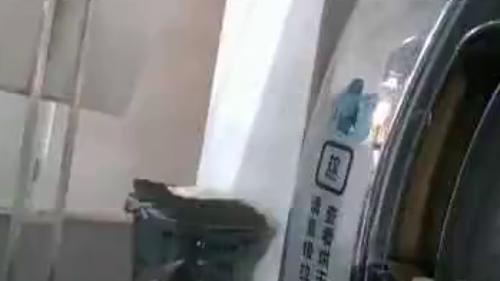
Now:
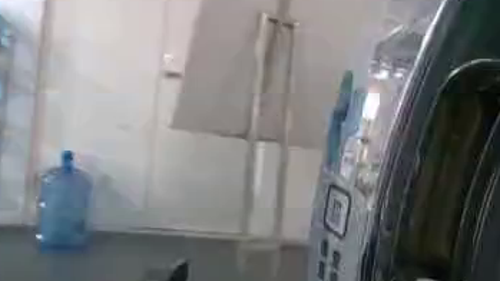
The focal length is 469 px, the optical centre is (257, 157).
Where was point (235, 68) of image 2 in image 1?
[18, 11]
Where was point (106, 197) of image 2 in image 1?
out of view
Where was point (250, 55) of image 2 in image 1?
out of view
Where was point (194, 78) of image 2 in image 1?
out of view
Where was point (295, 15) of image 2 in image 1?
out of view
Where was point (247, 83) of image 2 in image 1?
[32, 32]
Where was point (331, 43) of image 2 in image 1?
[135, 3]
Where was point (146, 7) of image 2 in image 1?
out of view
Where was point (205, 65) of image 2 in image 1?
out of view
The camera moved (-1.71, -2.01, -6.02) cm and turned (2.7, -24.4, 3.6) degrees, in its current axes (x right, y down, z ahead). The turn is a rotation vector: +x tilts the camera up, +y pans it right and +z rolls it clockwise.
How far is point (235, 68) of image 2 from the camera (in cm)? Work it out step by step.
Match in image 1: (18, 11)
Lens distortion: small
With the camera's turn undone = (18, 11) rotated by (-2.7, 24.4, -3.6) degrees = (230, 57)
Parallax in y = 57 - 68 = -11 px
Pixels from centre = 57 - 157 = -100 px
Depth = (focal length * move down - pixels from centre * move ahead) / parallax = (469 * (-2.01) - (-100) * (-6.02)) / (-11) = (-942.69 - 602) / (-11) = -1544.69 / (-11) = 140.4 cm
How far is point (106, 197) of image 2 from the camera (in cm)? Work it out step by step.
Match in image 1: out of view, so can't triangulate
Estimated depth: about 329.6 cm
